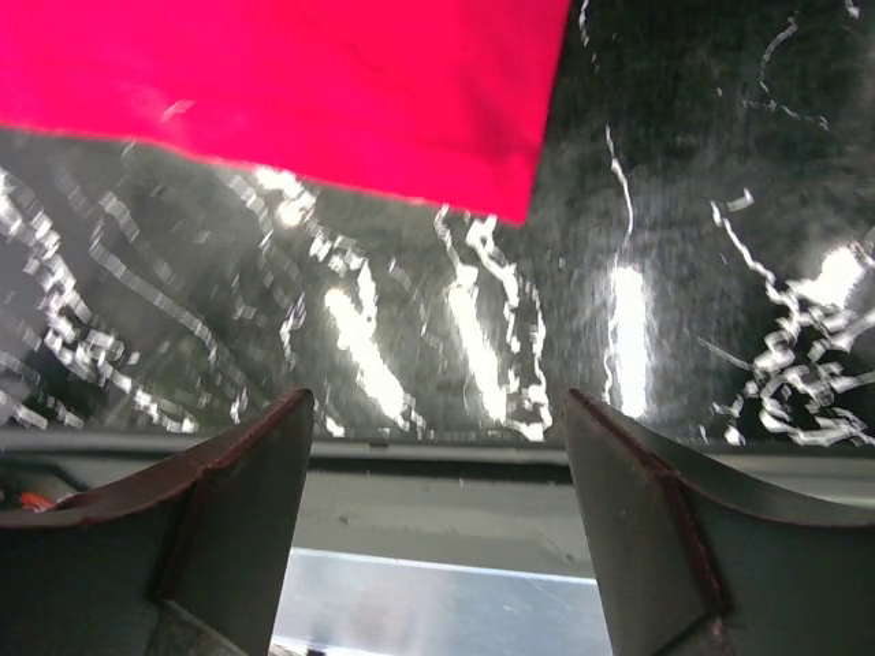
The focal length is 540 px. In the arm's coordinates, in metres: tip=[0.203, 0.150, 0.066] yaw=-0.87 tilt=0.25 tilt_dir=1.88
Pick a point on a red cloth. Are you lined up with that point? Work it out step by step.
Red cloth: at (408, 99)
Going straight down, the gripper lands at: (474, 277)
Offset right in the picture ≈ -0.019 m
Offset up in the picture ≈ 0.062 m
Picture right, in the arm's axes = (cos(yaw), sin(yaw)) = (cos(-0.87), sin(-0.87)) = (0.645, -0.764)
Picture up, in the arm's axes = (-sin(yaw), cos(yaw)) = (0.764, 0.645)
Move = offset right × picture right + offset up × picture up = -0.019 × (0.645, -0.764) + 0.062 × (0.764, 0.645) = (0.035, 0.055) m
Goal = tip + move = (0.203, 0.150) + (0.035, 0.055) = (0.238, 0.205) m
Distance to move = √(0.035² + 0.055²) = 0.065 m
Lined up (within 0.02 m)? 0.065 ≥ 0.02, so no
